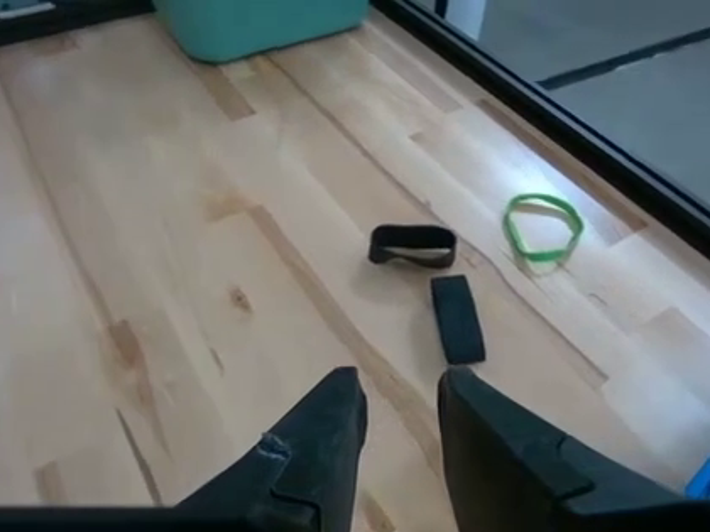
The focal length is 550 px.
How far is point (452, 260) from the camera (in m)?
0.342
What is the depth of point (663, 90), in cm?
207.3
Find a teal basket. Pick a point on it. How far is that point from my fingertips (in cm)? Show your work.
Where the fingertips would meet: at (408, 392), depth ≈ 10.9 cm
Teal basket: at (225, 31), depth ≈ 45.4 cm
Ahead = object depth − fingertip depth = 45.4 − 10.9 = 34.5 cm
Right of the fingertips ≈ -11.8 cm
Down from the fingertips ≈ -24.0 cm
Total distance = √(ahead² + right² + down²) = √(34.5² + (-11.8)² + (-24.0)²) = 43.7 cm
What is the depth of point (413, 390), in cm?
29.1
